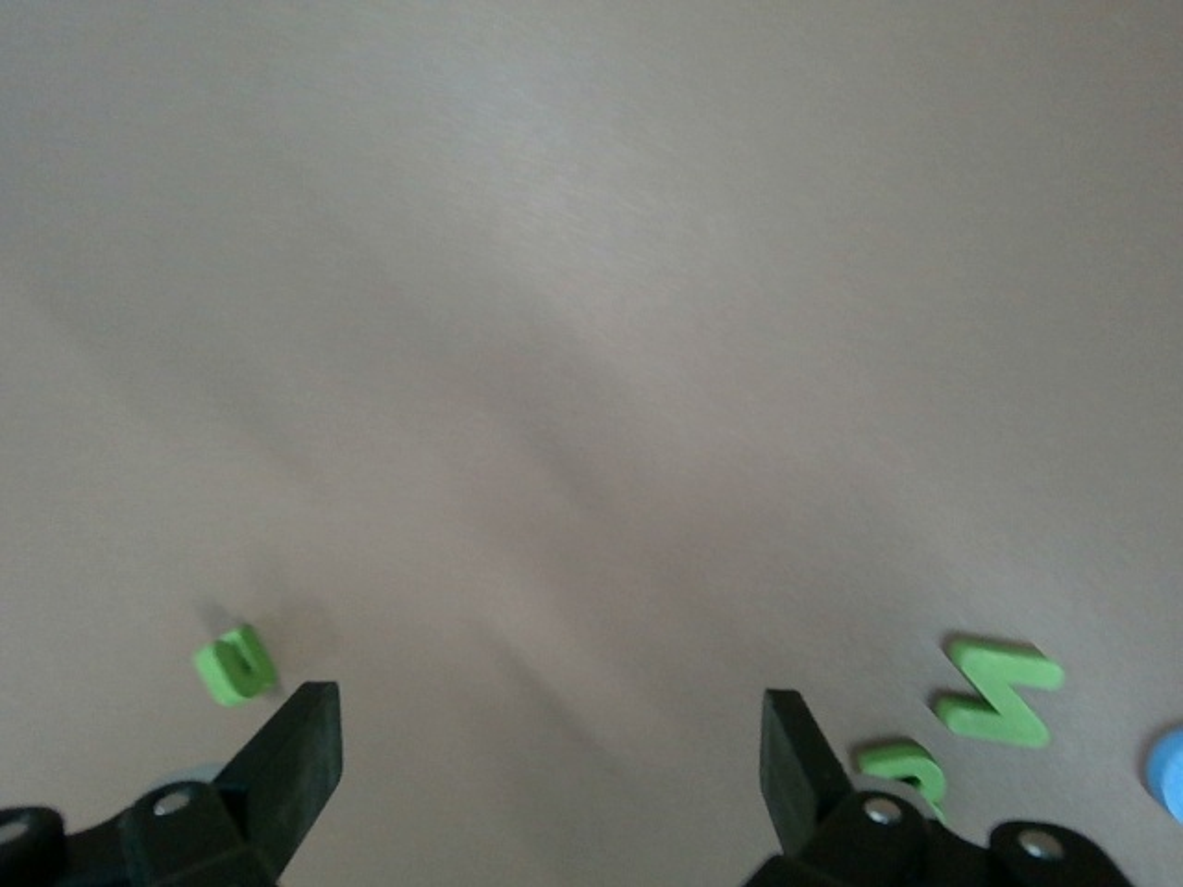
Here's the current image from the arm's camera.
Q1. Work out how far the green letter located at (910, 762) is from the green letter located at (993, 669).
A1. 4.1 centimetres

